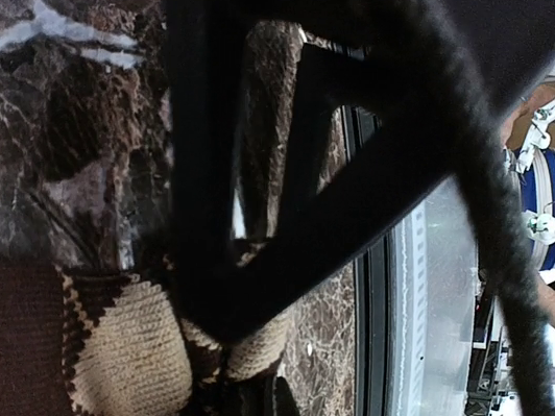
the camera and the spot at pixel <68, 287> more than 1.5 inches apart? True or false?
true
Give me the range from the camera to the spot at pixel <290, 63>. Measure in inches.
5.3 inches
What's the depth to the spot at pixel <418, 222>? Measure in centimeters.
25.0 centimeters
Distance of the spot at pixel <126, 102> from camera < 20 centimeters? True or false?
true
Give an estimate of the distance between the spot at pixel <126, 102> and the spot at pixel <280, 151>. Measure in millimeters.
61 millimeters
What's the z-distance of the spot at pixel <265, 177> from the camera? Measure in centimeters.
11.9 centimeters
